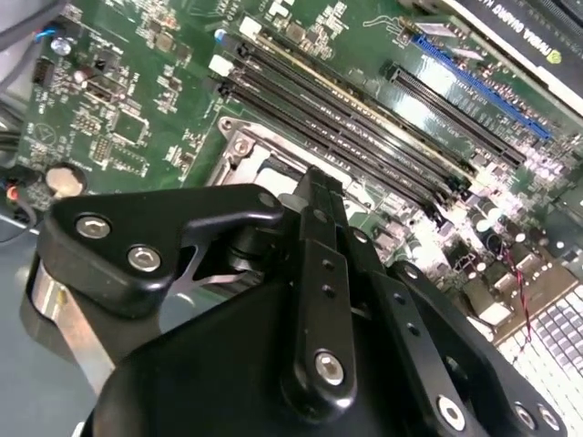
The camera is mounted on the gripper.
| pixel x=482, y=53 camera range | 115 millimetres |
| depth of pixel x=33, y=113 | 194 millimetres |
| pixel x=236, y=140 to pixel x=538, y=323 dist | 204 millimetres |
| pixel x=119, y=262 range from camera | 68 millimetres |
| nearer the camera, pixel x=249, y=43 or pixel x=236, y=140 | Pixel x=249, y=43 |
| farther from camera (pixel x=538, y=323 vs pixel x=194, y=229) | Pixel x=538, y=323 |
